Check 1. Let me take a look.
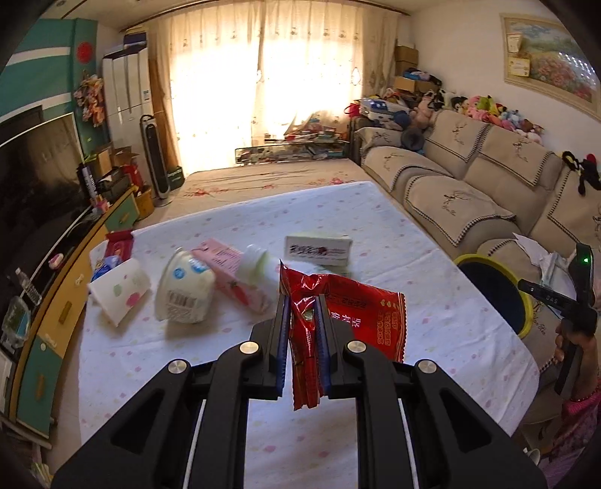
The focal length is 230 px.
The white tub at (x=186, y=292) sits 8.4 inches from the camera.
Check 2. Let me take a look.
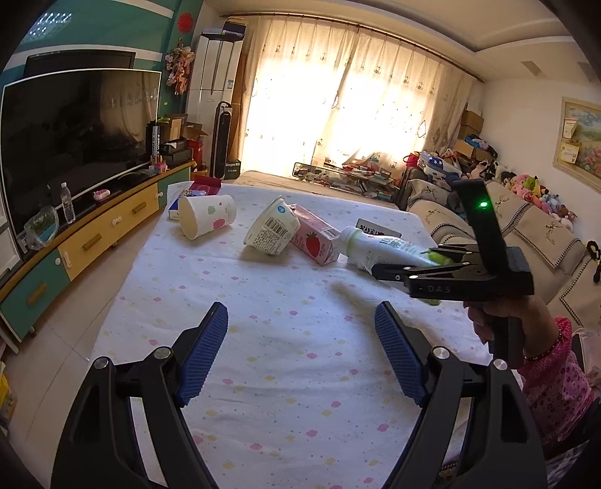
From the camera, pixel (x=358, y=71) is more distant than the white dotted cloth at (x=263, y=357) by 74.1 inches.
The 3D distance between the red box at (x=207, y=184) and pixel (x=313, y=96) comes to 100.1 inches.
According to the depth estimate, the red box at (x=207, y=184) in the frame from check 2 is 18.7 inches from the camera.
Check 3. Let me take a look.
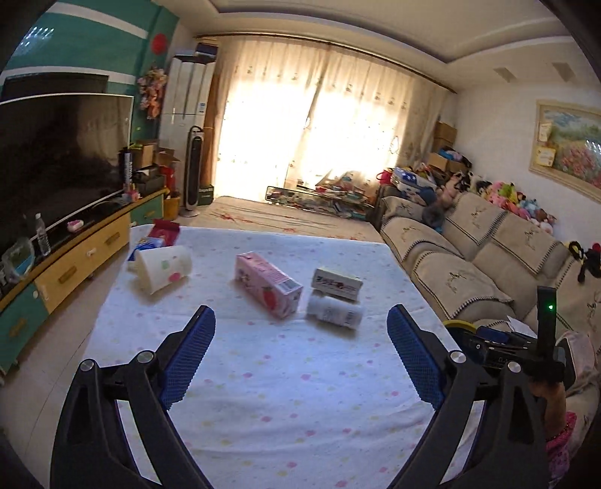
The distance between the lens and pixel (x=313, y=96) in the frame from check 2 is 92.6 inches.
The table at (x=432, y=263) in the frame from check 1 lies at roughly 13.0 inches from the camera.
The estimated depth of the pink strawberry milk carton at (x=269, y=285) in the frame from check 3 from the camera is 13.0 inches.
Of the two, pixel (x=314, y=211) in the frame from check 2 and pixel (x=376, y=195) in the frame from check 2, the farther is pixel (x=376, y=195) in the frame from check 2.
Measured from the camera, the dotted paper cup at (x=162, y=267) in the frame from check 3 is 11.8 inches away.
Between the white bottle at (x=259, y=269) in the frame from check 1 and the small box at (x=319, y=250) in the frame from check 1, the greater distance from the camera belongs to the small box.
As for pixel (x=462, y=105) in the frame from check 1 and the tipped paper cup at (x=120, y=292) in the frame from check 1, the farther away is pixel (x=462, y=105) in the frame from check 1.
